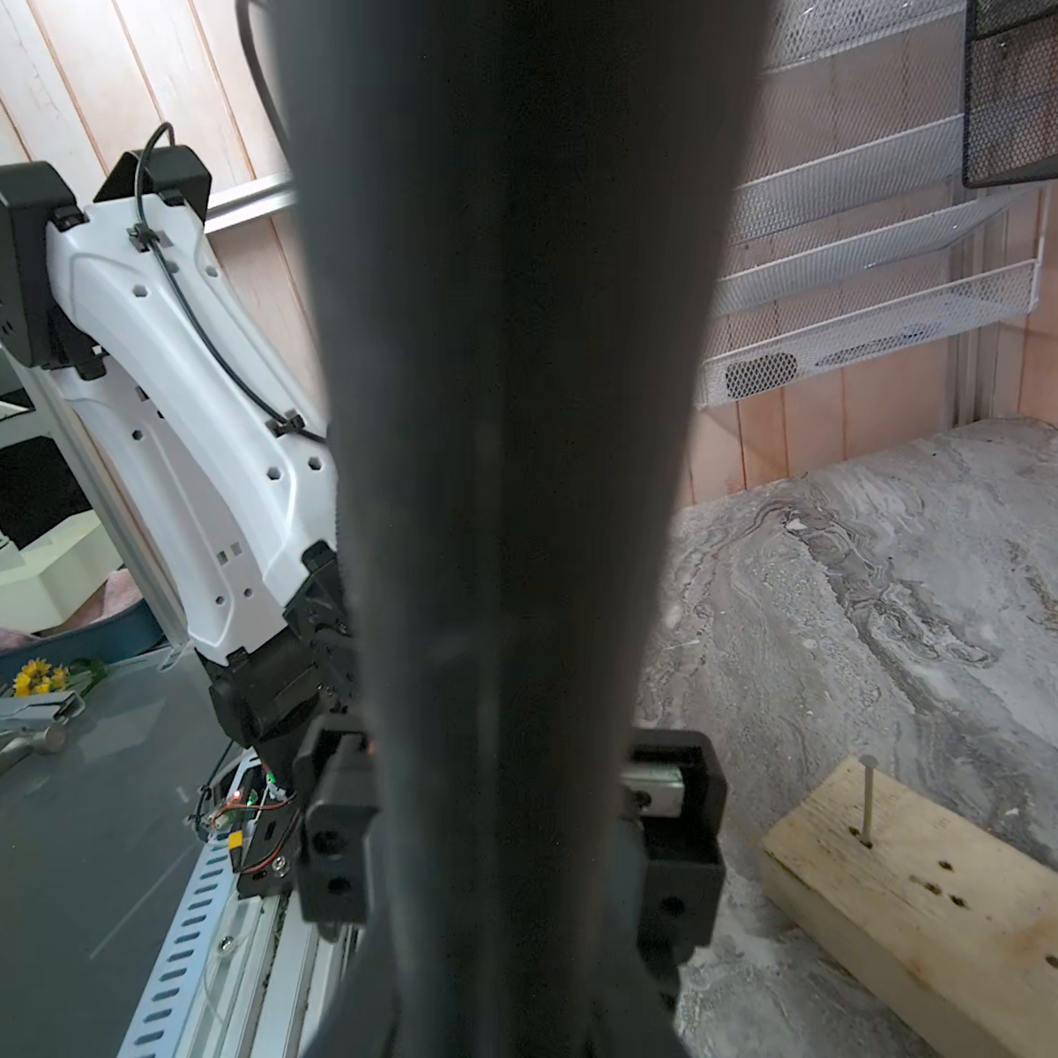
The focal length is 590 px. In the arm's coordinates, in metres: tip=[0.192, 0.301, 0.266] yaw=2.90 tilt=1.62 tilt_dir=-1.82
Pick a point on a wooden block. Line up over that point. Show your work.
Wooden block: at (967, 916)
Spot straight below the gripper: below the image
Gap right in the image ≈ 0.156 m
Gap up in the image ≈ 0.108 m
Image right, in the arm's axes = (cos(yaw), sin(yaw)) = (cos(2.90), sin(2.90)) = (-0.971, 0.239)
Image up, in the arm's axes = (-sin(yaw), cos(yaw)) = (-0.239, -0.971)
Move = gap right × image right + gap up × image up = 0.156 × (-0.971, 0.239) + 0.108 × (-0.239, -0.971) = (-0.177, -0.068) m
New position = tip + move = (0.192, 0.301) + (-0.177, -0.068) = (0.015, 0.233) m
Distance to move = √((-0.177)² + (-0.068)²) = 0.190 m
Already lined up (within 0.02 m)? 0.190 ≥ 0.02, so no
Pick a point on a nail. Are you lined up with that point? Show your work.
Nail: at (867, 799)
Spot straight below the gripper: below the image
Gap right in the image ≈ 0.135 m
Gap up in the image ≈ 0.149 m
Image right, in the arm's axes = (cos(yaw), sin(yaw)) = (cos(2.90), sin(2.90)) = (-0.971, 0.239)
Image up, in the arm's axes = (-sin(yaw), cos(yaw)) = (-0.239, -0.971)
Move = gap right × image right + gap up × image up = 0.135 × (-0.971, 0.239) + 0.149 × (-0.239, -0.971) = (-0.167, -0.112) m
New position = tip + move = (0.192, 0.301) + (-0.167, -0.112) = (0.025, 0.189) m
Distance to move = √((-0.167)² + (-0.112)²) = 0.201 m
Lined up (within 0.02 m)? 0.201 ≥ 0.02, so no
